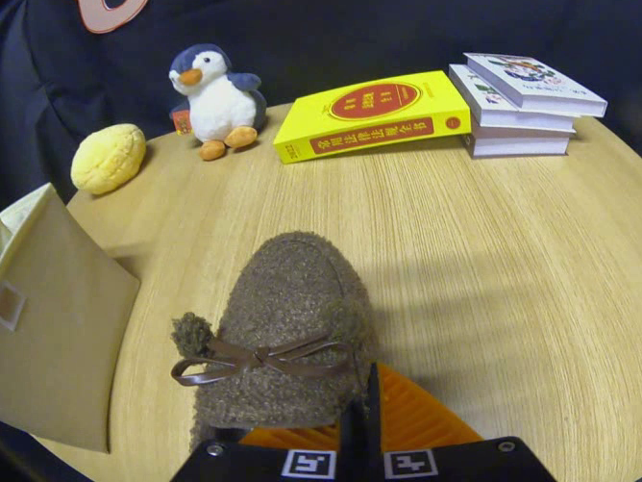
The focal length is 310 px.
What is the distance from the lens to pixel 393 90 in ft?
1.36

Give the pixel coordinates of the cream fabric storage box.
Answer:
(52, 334)

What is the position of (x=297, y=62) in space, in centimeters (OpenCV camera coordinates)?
(-6.6, -44.9, 59.0)

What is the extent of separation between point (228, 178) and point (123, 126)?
12.46 inches

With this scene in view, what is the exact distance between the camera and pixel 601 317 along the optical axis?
184 millimetres

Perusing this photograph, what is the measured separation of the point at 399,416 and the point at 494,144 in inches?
14.70

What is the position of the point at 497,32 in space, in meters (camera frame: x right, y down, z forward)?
(0.341, -0.501, 0.433)

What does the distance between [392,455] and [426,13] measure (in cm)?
72.5

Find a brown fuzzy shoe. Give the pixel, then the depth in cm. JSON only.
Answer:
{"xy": [288, 319], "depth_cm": 14.0}

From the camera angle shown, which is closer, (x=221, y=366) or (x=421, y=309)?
(x=221, y=366)

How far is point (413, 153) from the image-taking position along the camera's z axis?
0.39 m

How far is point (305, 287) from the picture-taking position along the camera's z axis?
0.501 ft

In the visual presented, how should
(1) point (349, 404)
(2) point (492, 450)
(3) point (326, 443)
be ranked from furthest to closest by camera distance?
(1) point (349, 404) → (3) point (326, 443) → (2) point (492, 450)

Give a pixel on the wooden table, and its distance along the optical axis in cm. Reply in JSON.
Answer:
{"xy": [526, 287], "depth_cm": 22.9}

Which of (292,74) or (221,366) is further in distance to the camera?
(292,74)

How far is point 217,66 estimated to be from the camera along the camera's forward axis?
42.1 cm

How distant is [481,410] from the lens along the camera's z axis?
0.17 meters

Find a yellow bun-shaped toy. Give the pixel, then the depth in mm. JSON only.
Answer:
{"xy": [109, 158], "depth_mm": 475}

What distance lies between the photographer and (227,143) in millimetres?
485

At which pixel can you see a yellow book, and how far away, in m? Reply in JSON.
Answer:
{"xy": [373, 116], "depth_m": 0.375}

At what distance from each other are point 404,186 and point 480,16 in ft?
1.65

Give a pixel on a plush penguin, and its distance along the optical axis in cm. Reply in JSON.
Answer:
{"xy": [216, 104], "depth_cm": 45.2}

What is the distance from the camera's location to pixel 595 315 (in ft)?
0.62
